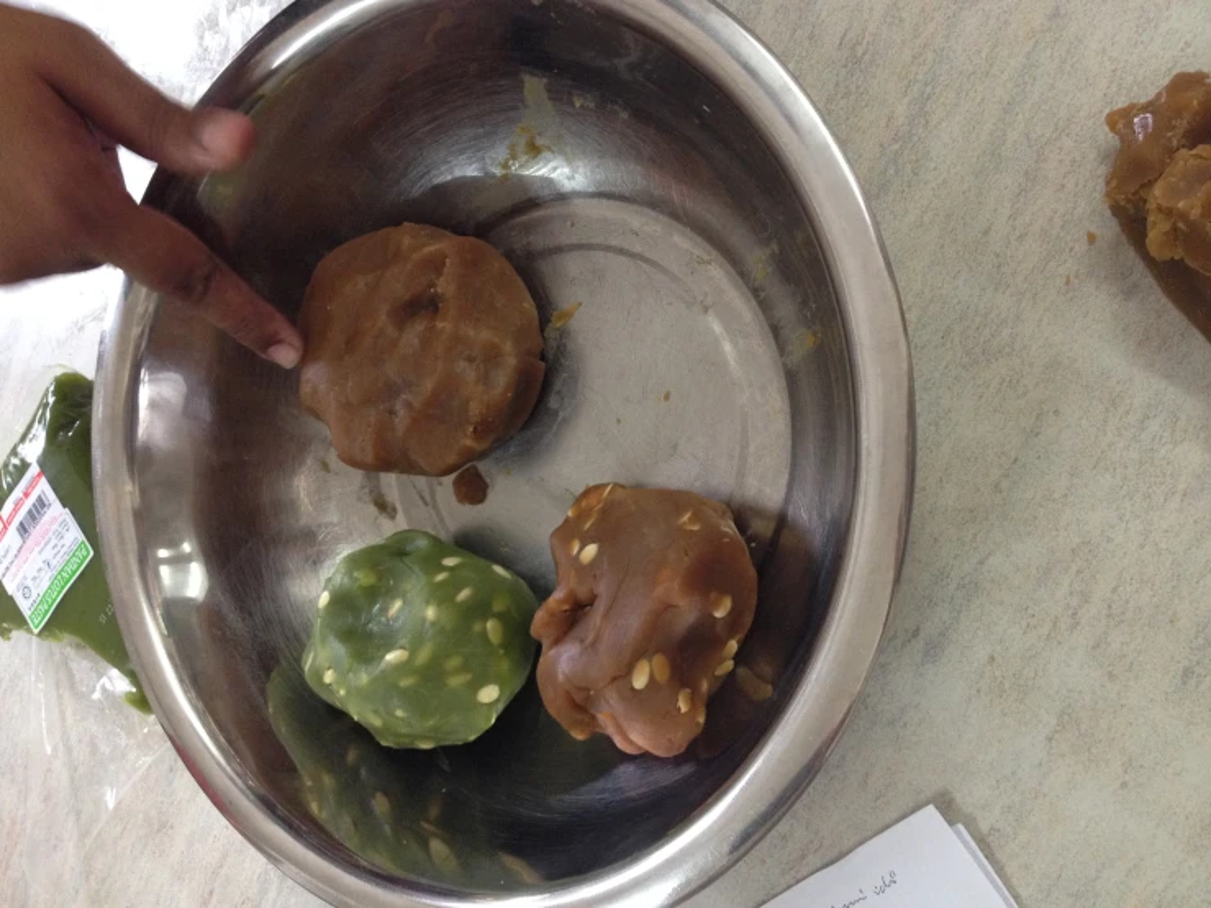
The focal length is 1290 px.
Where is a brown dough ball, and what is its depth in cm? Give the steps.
Location: (641, 615)
Edge pixels: (615, 743), (667, 490)
Apparent size = √((667 - 615)² + (743 - 490)²) = 258 px
Physical size ≈ 9.0 cm
Depth = focal length × physical size / apparent size = 1290 × 9.0 / 258 = 45.0 cm
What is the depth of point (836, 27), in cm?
50.6
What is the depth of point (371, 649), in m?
0.48
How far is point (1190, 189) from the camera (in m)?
0.43
